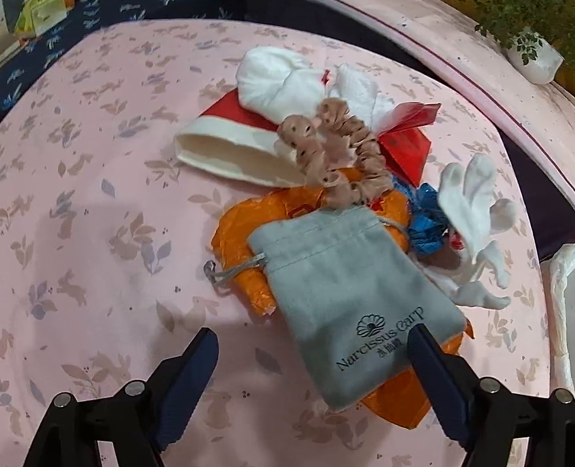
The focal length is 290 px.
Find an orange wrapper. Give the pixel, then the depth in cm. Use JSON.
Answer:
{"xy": [235, 236], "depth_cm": 15.2}

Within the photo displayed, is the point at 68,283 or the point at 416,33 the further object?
the point at 416,33

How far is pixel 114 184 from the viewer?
0.598ft

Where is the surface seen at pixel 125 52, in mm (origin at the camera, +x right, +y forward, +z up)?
(-210, 266, 230)

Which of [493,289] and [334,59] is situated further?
[334,59]

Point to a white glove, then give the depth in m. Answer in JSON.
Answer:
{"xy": [472, 209], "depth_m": 0.149}

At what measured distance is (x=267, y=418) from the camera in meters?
0.136

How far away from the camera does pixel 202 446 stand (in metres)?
0.123

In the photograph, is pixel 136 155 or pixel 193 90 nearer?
pixel 136 155

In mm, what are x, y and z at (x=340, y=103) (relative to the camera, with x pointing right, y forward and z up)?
(32, 167, 83)

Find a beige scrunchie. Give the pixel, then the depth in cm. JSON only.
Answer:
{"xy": [338, 153], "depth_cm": 16.8}

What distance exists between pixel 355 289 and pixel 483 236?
91mm

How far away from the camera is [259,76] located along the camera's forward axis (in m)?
0.164

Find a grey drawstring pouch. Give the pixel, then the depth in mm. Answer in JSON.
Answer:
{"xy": [338, 302], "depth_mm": 131}

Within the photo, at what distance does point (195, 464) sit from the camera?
116 mm

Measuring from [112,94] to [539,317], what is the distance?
48.6 centimetres

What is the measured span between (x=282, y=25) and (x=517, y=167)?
0.619 metres

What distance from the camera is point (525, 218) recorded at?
0.828ft

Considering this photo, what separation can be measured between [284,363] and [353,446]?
0.228 feet

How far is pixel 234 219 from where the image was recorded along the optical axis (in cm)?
16.2

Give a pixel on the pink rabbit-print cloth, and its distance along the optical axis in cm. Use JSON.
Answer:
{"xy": [77, 227], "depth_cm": 16.4}

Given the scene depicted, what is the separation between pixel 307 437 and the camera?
0.133 m
